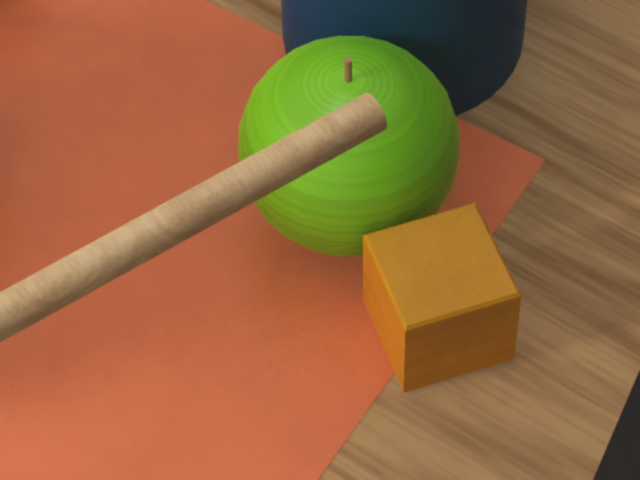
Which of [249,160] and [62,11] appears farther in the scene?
[62,11]

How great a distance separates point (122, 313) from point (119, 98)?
9.5 cm

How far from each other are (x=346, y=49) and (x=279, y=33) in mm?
98

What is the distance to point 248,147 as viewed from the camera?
0.673 metres

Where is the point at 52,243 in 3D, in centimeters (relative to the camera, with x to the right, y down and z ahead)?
(-9.3, 0.1, 71.2)

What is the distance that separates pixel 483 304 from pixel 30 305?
0.223 meters

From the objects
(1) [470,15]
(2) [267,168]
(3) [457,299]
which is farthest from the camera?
(1) [470,15]

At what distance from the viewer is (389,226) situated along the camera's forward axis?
2.193 ft

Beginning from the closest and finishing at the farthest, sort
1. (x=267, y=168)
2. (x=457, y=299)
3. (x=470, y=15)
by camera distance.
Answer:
(x=267, y=168) < (x=457, y=299) < (x=470, y=15)

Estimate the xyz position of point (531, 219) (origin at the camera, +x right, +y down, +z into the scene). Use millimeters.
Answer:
(74, -7, 715)

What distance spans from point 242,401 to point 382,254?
2.68 inches

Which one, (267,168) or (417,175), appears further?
(417,175)

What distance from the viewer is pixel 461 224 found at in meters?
0.665

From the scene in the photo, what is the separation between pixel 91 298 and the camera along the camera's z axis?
0.698 meters

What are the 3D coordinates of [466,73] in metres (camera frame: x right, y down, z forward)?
(0.052, -0.059, 0.725)

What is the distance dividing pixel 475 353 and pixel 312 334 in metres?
0.057

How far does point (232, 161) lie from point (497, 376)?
128mm

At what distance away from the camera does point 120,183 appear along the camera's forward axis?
72.6cm

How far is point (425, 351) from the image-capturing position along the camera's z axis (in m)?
0.656

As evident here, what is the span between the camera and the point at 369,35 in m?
0.703

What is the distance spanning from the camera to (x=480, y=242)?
26.00 inches

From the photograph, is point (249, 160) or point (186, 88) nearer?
point (249, 160)

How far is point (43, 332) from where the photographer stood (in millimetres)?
690
